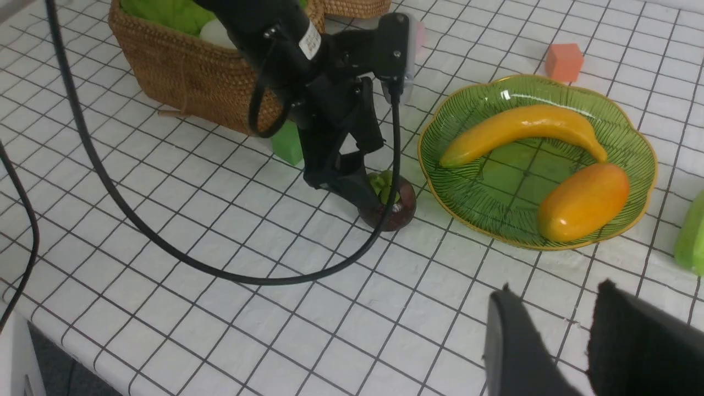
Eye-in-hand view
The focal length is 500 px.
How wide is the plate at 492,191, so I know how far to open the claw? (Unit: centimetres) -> approximately 25.0 centimeters
